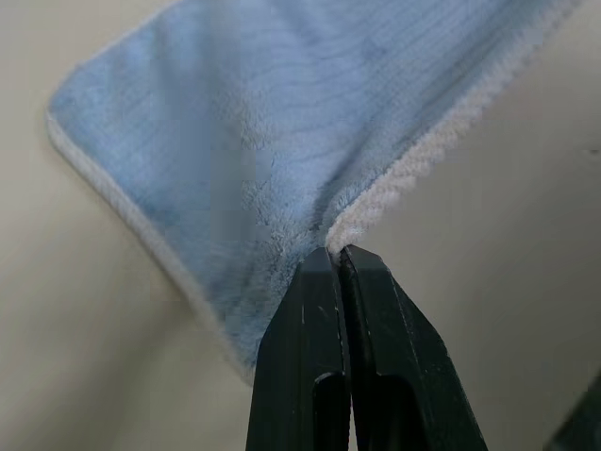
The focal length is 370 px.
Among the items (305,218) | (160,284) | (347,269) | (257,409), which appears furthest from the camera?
(160,284)

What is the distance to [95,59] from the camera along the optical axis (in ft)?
0.670

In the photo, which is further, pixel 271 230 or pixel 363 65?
pixel 363 65

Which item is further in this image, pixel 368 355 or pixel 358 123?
pixel 358 123

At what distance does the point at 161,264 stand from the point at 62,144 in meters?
0.089

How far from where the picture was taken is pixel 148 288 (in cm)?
15.7

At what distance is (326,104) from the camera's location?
148mm

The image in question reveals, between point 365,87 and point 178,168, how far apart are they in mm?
87

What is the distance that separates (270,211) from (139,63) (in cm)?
13.4

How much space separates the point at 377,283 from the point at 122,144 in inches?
6.05

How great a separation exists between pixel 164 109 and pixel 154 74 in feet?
0.090

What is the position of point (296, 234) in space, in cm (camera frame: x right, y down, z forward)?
(-0.1, 0.3, 11.1)

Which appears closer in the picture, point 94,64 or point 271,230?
point 271,230

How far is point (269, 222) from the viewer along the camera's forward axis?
0.123 metres

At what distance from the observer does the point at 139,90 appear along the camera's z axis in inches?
7.51

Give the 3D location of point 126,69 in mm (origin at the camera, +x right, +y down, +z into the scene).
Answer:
(-93, -84, 198)

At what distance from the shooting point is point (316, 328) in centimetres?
6.4

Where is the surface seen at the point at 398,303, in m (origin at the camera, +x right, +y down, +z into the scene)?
(0.018, 0.014, 0.069)

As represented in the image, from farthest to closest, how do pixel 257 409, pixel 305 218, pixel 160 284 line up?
pixel 160 284
pixel 305 218
pixel 257 409

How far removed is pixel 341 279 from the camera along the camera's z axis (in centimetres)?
8.2

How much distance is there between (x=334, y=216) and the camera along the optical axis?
0.093 metres

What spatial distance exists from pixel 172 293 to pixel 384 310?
0.109 meters

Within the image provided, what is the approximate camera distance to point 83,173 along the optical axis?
0.179 m
